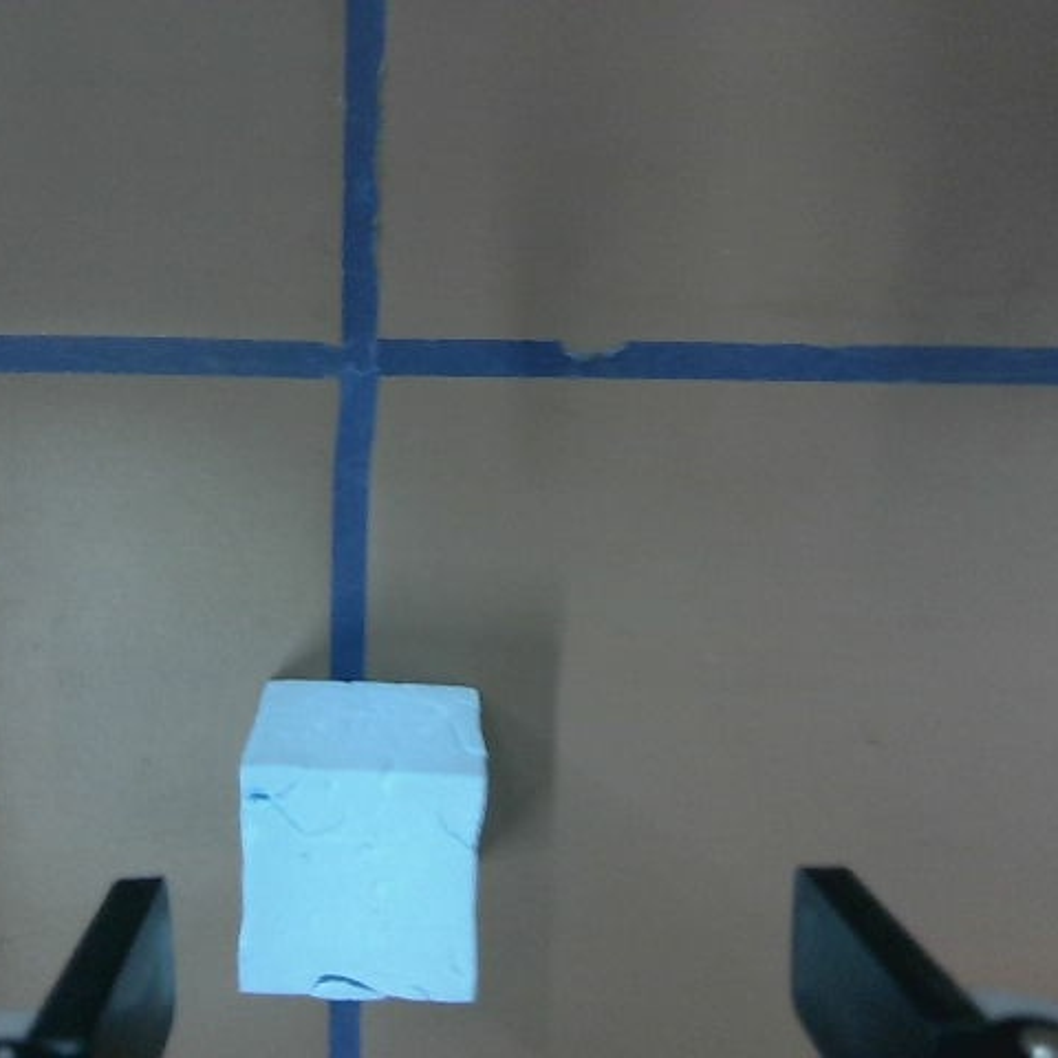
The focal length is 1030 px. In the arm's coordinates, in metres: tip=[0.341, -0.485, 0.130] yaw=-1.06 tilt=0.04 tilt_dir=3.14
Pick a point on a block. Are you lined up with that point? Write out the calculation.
Block: at (362, 776)
Where the gripper would land: (451, 660)
Error right in the image ≈ -0.022 m
Error up in the image ≈ -0.011 m
Image right, in the arm's axes = (cos(yaw), sin(yaw)) = (cos(-1.06), sin(-1.06)) = (0.489, -0.872)
Image up, in the arm's axes = (-sin(yaw), cos(yaw)) = (0.872, 0.489)
Move = error right × image right + error up × image up = -0.022 × (0.489, -0.872) + (-0.011) × (0.872, 0.489) = (-0.020, 0.014) m
New position = tip + move = (0.341, -0.485) + (-0.020, 0.014) = (0.321, -0.471) m
Distance to move = √((-0.020)² + 0.014²) = 0.024 m
Lined up (within 0.02 m)? 0.024 ≥ 0.02, so no
